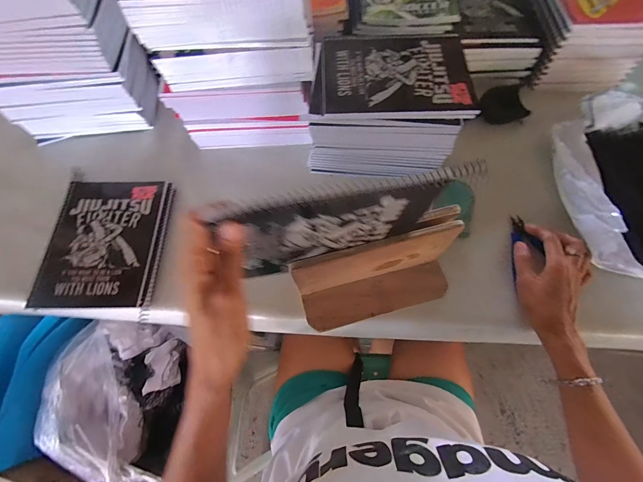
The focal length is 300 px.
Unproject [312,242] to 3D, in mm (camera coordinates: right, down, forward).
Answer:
(-8, 1, 296)

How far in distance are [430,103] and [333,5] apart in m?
0.24

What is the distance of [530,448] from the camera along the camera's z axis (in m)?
0.99

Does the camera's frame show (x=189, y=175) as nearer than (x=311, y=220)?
No

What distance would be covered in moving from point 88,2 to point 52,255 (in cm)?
32.7

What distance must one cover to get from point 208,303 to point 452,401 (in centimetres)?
46.9

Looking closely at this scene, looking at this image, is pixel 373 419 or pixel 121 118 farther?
pixel 121 118

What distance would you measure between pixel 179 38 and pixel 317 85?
173 mm

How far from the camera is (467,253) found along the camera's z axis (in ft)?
1.44

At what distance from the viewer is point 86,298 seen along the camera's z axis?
0.41 meters

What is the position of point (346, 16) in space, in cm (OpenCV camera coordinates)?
(4.0, -35.7, 48.4)

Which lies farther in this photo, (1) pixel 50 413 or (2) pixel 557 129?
(2) pixel 557 129

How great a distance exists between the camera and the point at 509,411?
104.1cm

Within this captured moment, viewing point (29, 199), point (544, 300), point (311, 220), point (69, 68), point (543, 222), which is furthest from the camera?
point (543, 222)

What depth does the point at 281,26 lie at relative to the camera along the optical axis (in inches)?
13.99

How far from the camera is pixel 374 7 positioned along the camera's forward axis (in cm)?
47.1

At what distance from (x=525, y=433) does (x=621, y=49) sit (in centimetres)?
109.9

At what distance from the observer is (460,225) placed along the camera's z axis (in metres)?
0.34

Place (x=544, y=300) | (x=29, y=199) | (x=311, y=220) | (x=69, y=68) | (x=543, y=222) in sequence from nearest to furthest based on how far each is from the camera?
1. (x=311, y=220)
2. (x=544, y=300)
3. (x=69, y=68)
4. (x=29, y=199)
5. (x=543, y=222)

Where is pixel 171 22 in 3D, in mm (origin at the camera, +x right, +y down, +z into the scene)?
(-171, -250, 348)

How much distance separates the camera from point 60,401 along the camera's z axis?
416 millimetres

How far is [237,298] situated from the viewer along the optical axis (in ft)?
0.74

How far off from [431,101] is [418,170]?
0.338 feet
